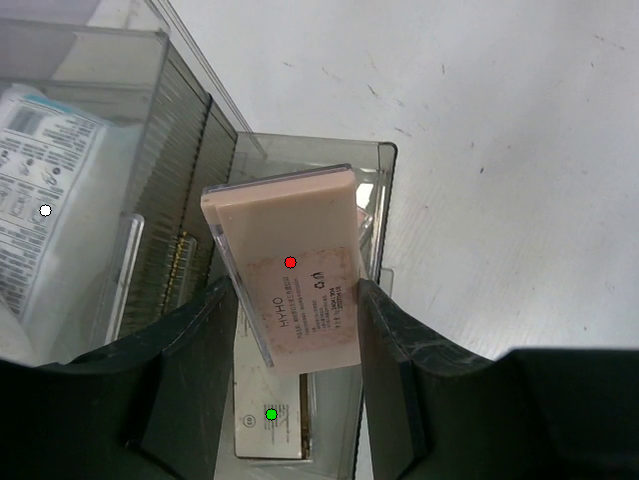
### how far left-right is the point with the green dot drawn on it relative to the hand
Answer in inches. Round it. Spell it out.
left one inch

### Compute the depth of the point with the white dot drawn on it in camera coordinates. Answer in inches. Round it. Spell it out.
seven inches

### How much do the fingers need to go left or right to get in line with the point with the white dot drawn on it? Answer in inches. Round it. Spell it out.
left five inches

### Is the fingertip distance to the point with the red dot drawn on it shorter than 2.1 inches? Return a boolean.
true

